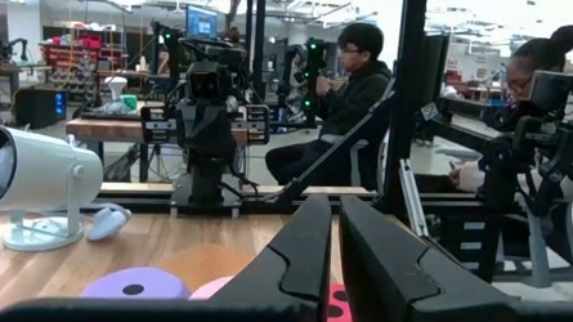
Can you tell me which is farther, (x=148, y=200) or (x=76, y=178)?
(x=148, y=200)

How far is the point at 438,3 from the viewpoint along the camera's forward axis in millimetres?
3855

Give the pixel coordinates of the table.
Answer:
(164, 250)

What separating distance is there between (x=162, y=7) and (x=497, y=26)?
10.419 feet

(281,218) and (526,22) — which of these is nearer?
(281,218)

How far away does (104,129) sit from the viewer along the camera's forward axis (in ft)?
4.276

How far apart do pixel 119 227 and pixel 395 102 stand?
1.644 feet

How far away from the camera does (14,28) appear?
4066mm

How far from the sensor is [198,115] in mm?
565

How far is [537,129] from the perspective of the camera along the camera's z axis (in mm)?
676

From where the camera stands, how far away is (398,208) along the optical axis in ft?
2.516

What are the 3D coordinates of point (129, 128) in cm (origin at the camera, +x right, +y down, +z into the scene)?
(-49.2, -10.3, 131.2)

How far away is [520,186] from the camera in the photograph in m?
0.753

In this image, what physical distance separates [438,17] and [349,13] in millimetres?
846

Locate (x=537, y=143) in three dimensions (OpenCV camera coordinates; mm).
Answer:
(414, -29, 674)

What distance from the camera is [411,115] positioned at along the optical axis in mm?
749

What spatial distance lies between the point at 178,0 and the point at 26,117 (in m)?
1.714
